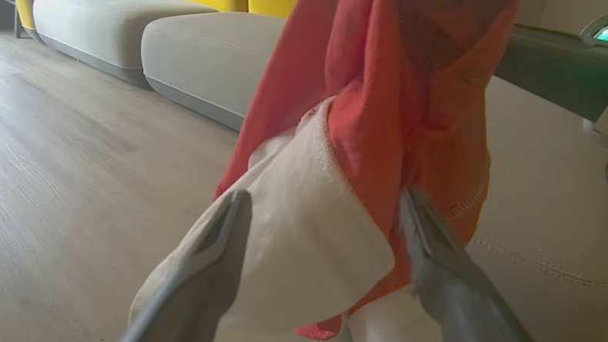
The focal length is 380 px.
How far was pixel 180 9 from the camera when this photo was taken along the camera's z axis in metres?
1.806

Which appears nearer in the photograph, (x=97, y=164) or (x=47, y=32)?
(x=97, y=164)

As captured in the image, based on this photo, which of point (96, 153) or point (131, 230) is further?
point (96, 153)

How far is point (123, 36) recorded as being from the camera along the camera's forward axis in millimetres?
1692

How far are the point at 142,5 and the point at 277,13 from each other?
2.027ft

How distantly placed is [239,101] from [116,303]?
0.740 metres

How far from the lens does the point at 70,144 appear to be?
1337 mm

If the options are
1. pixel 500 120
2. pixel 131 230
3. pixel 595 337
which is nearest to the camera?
pixel 595 337

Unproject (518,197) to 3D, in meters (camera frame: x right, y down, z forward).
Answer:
(0.277, 0.034, 0.466)

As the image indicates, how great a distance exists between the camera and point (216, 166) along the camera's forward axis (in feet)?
4.064

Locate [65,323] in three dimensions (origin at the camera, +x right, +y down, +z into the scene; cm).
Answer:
(-43.7, 28.1, 72.7)

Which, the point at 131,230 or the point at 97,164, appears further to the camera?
the point at 97,164

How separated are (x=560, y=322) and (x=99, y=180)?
1.167 metres

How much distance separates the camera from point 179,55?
1.458 metres

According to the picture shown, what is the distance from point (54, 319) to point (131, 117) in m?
0.982

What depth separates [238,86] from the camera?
1284 millimetres

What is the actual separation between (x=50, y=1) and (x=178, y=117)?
131.3 centimetres

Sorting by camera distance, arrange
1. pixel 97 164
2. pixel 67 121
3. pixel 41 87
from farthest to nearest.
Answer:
pixel 41 87 > pixel 67 121 > pixel 97 164

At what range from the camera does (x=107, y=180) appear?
1.149 meters

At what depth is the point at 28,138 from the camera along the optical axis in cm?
136.5

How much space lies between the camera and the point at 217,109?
4.647ft

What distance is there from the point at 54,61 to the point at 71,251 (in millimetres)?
1775

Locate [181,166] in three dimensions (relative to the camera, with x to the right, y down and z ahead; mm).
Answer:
(-388, -15, 1234)
